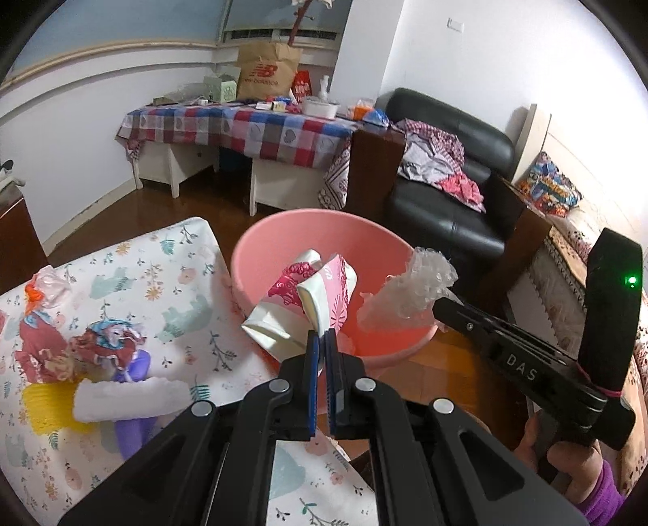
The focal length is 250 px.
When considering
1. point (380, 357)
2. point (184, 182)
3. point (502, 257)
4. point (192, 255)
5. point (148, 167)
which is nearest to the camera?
point (380, 357)

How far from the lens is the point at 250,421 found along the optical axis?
60 mm

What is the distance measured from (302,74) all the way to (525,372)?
1721 mm

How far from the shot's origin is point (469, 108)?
105.2 cm

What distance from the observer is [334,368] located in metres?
0.09

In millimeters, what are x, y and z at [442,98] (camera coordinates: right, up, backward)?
(716, 1045, -1080)

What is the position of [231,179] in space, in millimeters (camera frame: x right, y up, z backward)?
(-589, 617, -1457)

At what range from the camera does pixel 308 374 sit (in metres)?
0.09

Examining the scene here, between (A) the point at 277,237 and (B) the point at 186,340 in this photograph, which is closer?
(B) the point at 186,340

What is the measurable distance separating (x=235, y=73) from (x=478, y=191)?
1398mm

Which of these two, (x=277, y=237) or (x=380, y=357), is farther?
(x=277, y=237)

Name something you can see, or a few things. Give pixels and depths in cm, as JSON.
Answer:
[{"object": "pink bin", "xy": [259, 259], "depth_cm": 27.8}, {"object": "crushed pink-and-white paper cup", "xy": [311, 298], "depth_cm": 11.7}, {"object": "floral cloth", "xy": [182, 291], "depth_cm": 23.3}]

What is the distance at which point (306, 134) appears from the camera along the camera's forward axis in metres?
0.84

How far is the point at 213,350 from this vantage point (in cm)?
19.8

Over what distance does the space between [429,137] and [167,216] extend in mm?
1373

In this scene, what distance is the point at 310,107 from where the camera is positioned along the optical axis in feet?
3.01

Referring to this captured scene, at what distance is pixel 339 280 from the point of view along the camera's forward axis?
148mm

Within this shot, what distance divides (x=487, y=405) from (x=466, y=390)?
4.66 inches
